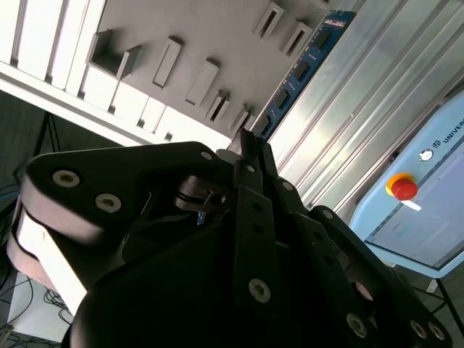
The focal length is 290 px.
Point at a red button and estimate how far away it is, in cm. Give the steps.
Location: (403, 188)
Edges: (404, 178), (404, 199)
Span in pixels = 199 - 178 = 21 px
Real span ~ 2.7 cm
Depth = focal length * real span / span in pixels = 290 * 2.7 / 21 = 37.3 cm
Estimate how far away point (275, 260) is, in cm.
7.9
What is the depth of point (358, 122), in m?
0.376
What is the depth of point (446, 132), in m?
0.346
